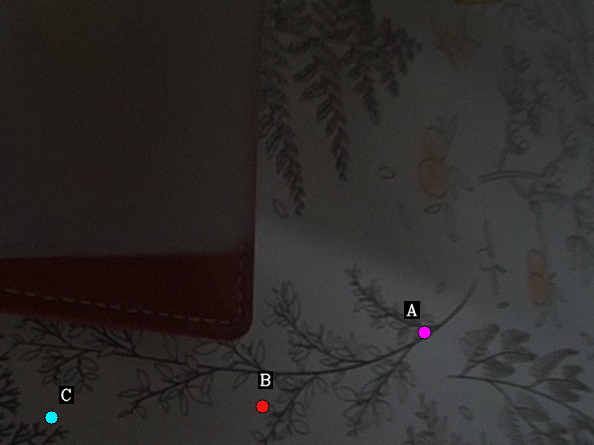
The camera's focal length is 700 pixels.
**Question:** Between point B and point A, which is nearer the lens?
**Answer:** point B

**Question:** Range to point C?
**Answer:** 11.1 cm

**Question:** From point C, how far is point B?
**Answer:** 4.6 cm

